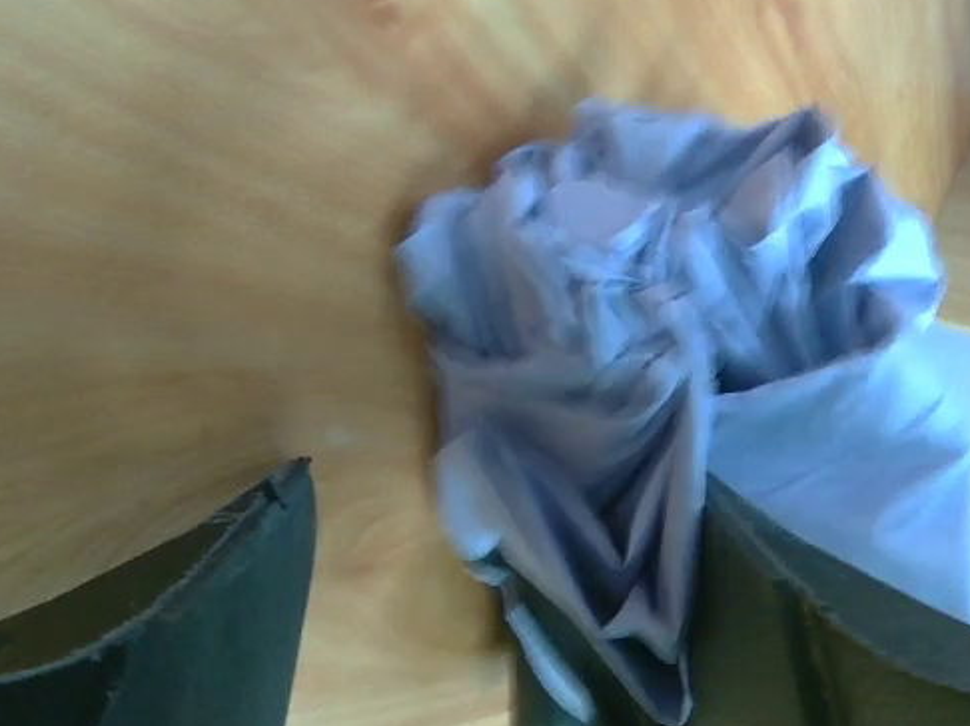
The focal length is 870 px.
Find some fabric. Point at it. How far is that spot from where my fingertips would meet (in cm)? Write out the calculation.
Where the fingertips would meet: pixel (492, 478), depth ≈ 14.9 cm
Fabric: pixel (675, 290), depth ≈ 14.8 cm
Forward = object depth - fingertip depth = 14.8 - 14.9 = -0.1 cm
Right of the fingertips ≈ 3.1 cm
Down from the fingertips ≈ -3.2 cm
Distance = √(forward² + right² + down²) = √((-0.1)² + 3.1² + (-3.2)²) = 4.5 cm
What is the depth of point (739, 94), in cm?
26.7
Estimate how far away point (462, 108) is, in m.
0.163
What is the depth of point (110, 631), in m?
0.077
